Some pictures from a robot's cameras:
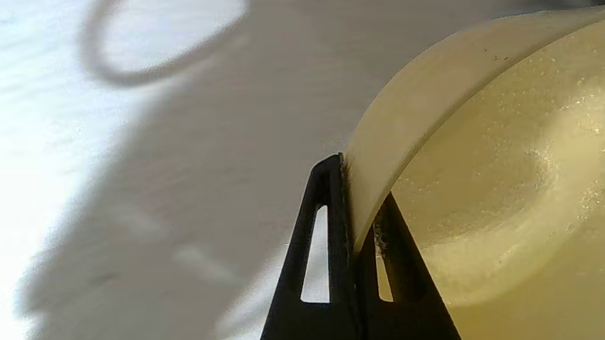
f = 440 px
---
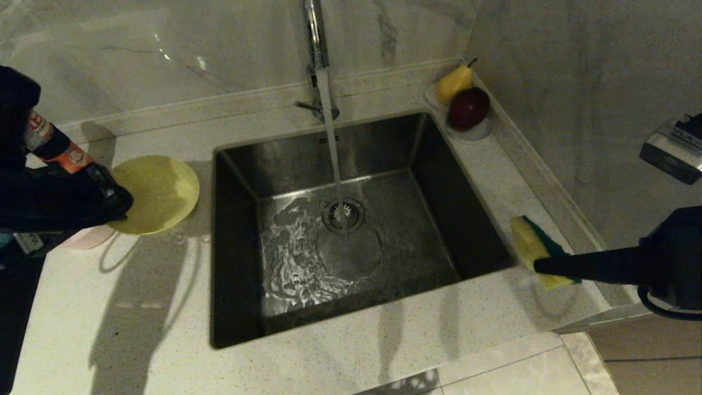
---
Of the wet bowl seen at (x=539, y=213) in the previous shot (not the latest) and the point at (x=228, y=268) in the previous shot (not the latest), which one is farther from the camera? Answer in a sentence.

The farther one is the point at (x=228, y=268) in the previous shot (not the latest).

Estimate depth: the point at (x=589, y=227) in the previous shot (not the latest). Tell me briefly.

Approximately 15.3 cm.

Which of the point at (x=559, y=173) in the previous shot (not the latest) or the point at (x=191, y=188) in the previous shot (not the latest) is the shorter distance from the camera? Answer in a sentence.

I'd say the point at (x=559, y=173) in the previous shot (not the latest).

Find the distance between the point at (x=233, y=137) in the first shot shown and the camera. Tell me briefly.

23.3 cm, roughly.

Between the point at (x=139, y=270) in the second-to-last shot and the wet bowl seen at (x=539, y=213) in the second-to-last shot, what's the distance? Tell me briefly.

roughly 20.7 cm

